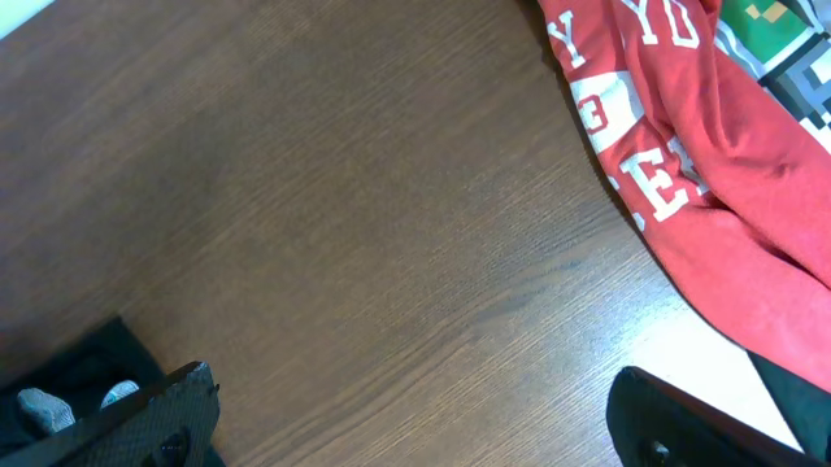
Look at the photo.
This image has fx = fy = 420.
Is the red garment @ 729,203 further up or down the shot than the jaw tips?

up

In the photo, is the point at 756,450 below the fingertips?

yes

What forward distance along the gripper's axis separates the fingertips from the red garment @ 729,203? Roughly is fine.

20 centimeters

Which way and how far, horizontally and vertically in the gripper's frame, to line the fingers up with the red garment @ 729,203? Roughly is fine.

right: 22 centimeters / down: 3 centimeters

